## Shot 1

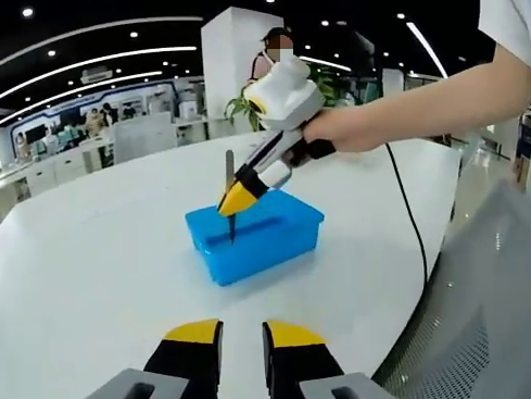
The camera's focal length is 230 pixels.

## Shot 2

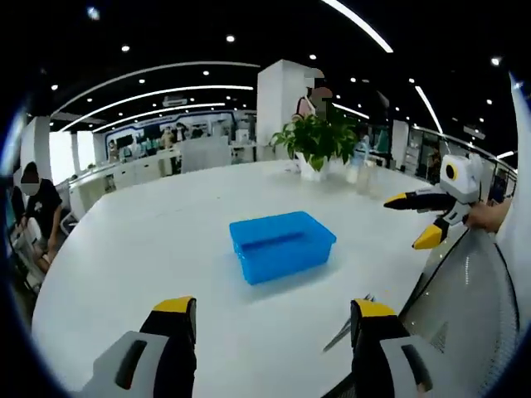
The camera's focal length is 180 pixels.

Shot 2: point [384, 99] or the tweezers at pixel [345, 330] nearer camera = The tweezers at pixel [345, 330].
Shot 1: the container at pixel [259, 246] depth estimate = 26.6 cm.
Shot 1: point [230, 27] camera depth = 248.8 cm.
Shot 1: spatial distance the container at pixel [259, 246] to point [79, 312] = 26.2 cm.
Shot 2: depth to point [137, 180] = 194.5 cm.
